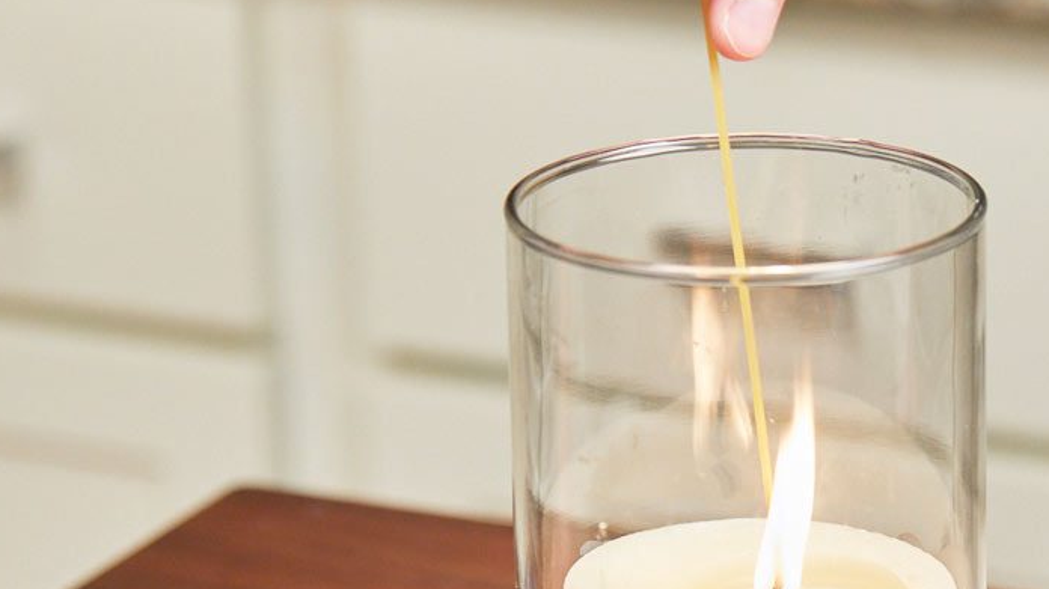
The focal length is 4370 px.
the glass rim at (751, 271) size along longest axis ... 3.6 inches
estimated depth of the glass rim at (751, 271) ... 31.7 inches
